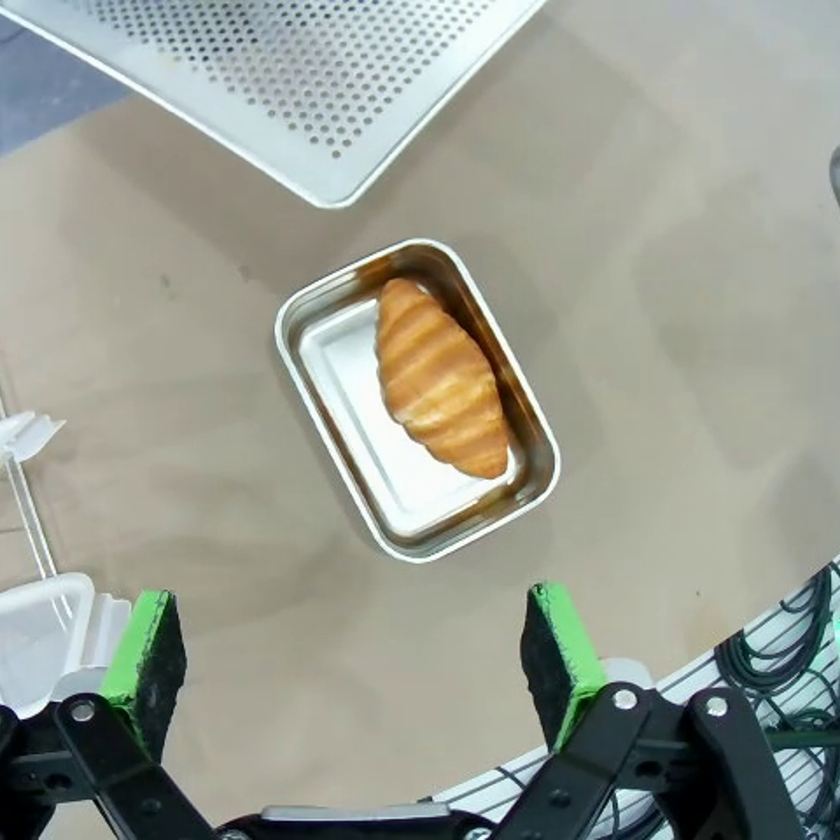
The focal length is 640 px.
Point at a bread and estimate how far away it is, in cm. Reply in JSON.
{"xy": [434, 371], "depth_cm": 39.0}
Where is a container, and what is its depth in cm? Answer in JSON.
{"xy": [424, 508], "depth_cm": 42.7}
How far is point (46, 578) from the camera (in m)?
0.389
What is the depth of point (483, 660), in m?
0.420
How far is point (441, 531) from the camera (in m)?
0.419
